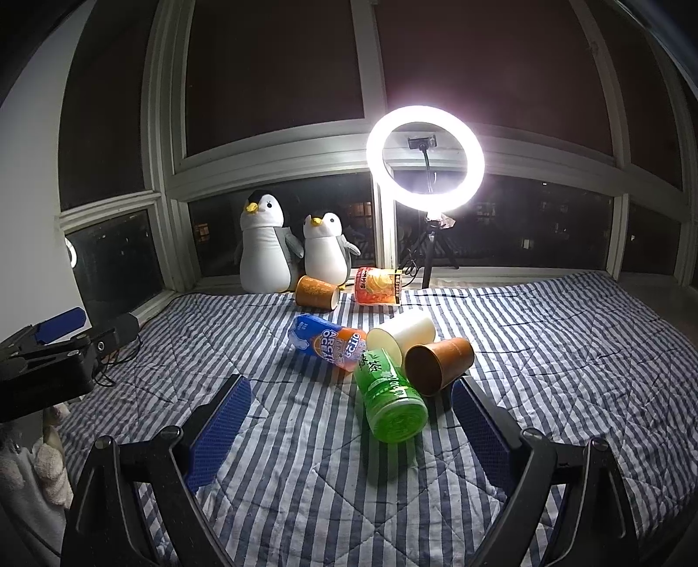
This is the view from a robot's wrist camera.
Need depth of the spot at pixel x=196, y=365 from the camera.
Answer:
448 mm
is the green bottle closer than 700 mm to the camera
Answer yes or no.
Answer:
yes
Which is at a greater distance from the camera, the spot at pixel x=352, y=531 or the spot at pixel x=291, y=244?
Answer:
the spot at pixel x=291, y=244
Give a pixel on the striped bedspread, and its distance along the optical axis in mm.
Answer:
x=545, y=370, 345 mm
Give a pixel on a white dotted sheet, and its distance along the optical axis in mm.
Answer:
This photo doesn't show any white dotted sheet.
